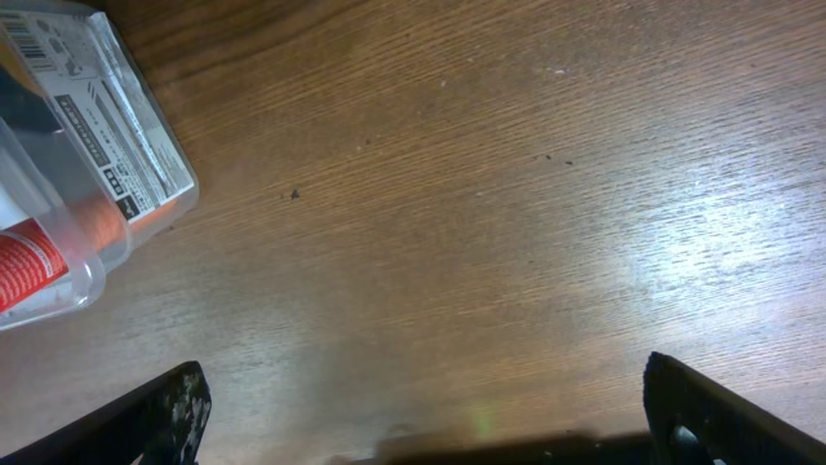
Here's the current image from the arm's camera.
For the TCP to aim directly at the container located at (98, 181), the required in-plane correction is 0.134 m left and 0.016 m up.
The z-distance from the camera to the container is 0.179 m.
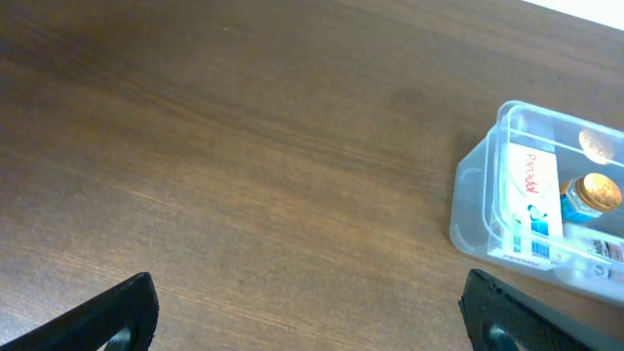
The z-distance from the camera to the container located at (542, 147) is 0.330 m.
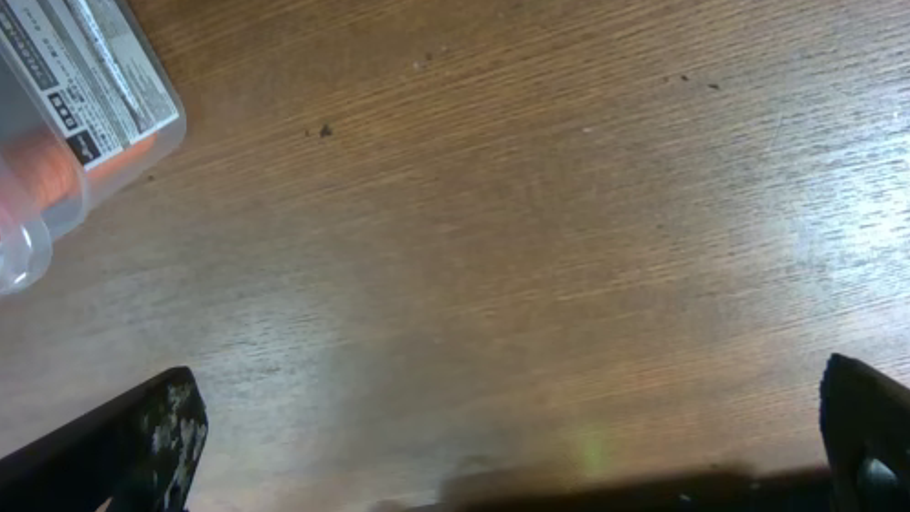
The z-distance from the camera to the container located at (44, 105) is 0.179 m.
